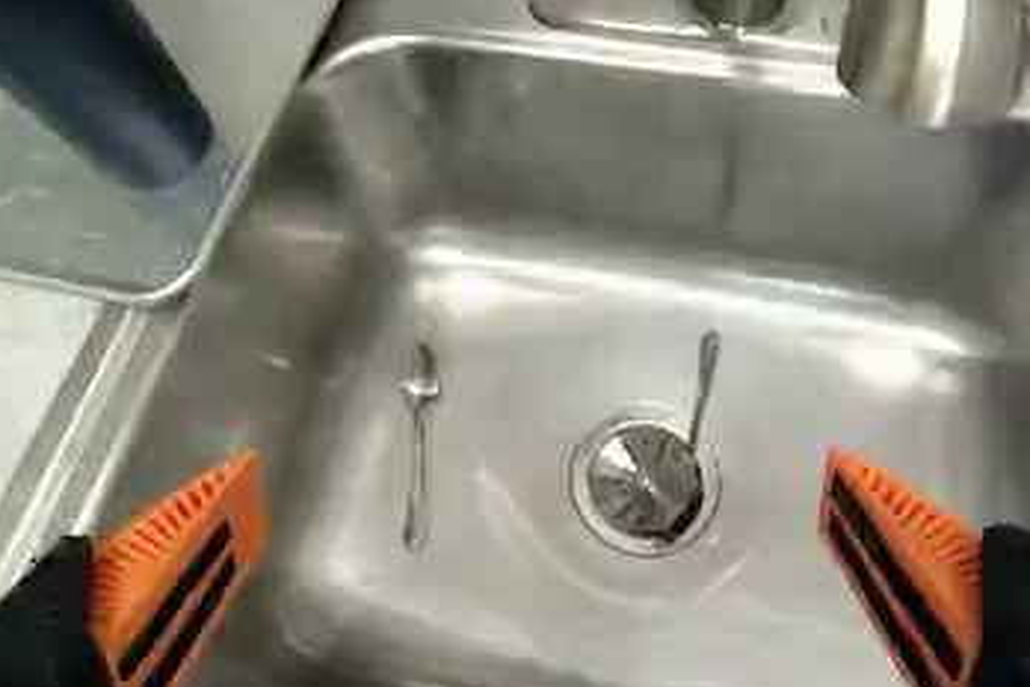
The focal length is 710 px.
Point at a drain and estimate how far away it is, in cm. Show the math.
Location: (643, 487)
Edge pixels: (587, 442), (697, 532)
Size in pixels = sqrt((697 - 587)^2 + (532 - 442)^2) = 142 px
Real size ≈ 10.6 cm
Distance = focal length * real size / size in pixels = 710 * 10.6 / 142 = 53.0 cm
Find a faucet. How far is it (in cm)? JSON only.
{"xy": [939, 42], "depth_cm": 19.5}
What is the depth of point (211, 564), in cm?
15.7
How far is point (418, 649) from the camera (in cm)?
50.8
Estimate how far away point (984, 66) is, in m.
0.196
